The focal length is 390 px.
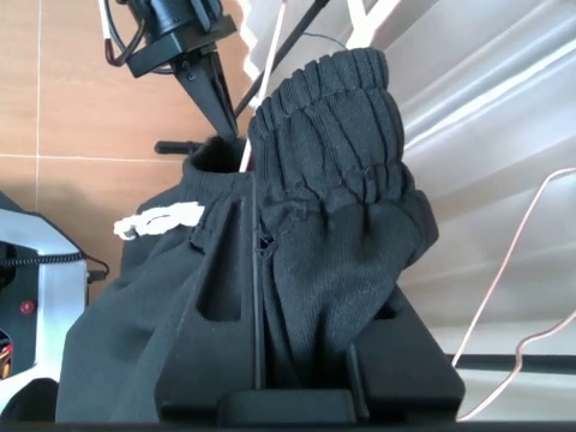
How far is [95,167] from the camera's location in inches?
47.19

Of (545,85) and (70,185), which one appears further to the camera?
(70,185)

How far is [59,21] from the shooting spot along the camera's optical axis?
4.166 feet

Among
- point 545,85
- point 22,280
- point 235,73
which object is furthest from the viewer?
point 235,73

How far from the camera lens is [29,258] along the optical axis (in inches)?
33.32

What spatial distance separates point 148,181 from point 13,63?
569mm

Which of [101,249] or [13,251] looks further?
[101,249]

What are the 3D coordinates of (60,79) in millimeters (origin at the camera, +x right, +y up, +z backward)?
(-755, 453, -1218)

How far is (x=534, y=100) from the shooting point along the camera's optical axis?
50.7 centimetres

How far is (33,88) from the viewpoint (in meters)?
1.17

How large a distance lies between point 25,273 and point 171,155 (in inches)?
24.61

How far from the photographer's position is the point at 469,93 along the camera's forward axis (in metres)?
0.57

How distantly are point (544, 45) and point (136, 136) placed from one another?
1153 millimetres

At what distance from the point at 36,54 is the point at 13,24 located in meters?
0.13

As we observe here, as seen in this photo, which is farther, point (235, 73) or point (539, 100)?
point (235, 73)

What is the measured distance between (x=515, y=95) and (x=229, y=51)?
1.27 metres

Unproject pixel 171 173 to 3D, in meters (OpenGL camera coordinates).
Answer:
(-0.404, 0.147, -1.307)

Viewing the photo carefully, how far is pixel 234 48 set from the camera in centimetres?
157.3

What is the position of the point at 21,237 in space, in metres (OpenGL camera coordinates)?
(-0.624, -0.049, -0.850)

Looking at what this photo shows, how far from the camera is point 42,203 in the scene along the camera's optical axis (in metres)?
1.10

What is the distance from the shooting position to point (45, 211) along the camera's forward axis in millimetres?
1098

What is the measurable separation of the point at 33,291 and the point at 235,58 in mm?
1151

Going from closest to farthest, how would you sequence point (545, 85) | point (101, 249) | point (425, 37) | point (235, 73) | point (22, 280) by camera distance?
point (545, 85) < point (425, 37) < point (22, 280) < point (101, 249) < point (235, 73)
